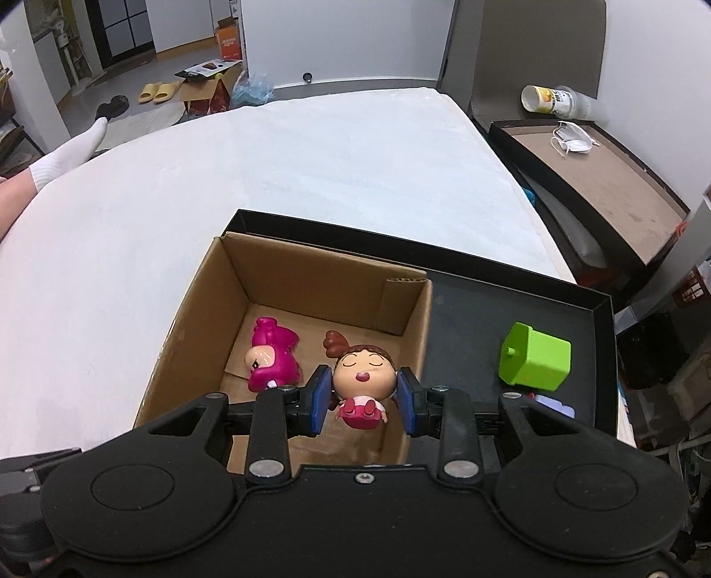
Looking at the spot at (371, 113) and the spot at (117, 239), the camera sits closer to the spot at (117, 239).
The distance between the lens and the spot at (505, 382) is 26.0 centimetres.
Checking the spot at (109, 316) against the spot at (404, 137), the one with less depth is the spot at (109, 316).
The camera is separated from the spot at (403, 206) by 35.7 centimetres.
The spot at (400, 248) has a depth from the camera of 29.6 centimetres.
